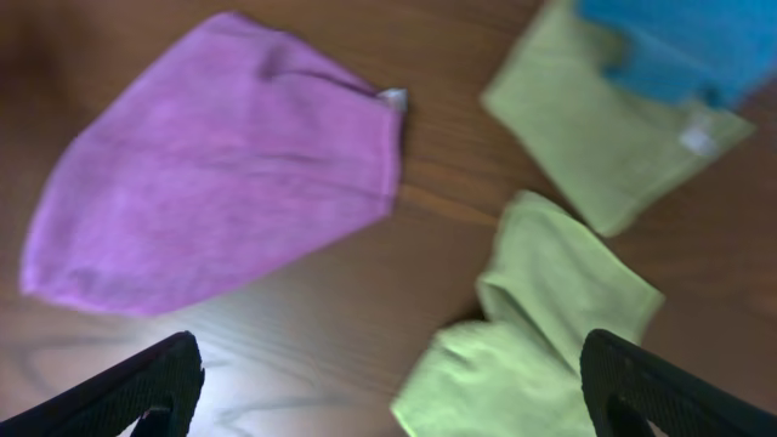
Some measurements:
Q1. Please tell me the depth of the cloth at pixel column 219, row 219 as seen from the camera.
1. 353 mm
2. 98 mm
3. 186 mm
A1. 1

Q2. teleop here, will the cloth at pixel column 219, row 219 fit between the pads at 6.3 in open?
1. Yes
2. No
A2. 2

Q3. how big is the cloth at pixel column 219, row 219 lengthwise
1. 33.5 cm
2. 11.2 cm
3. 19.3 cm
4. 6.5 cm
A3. 1

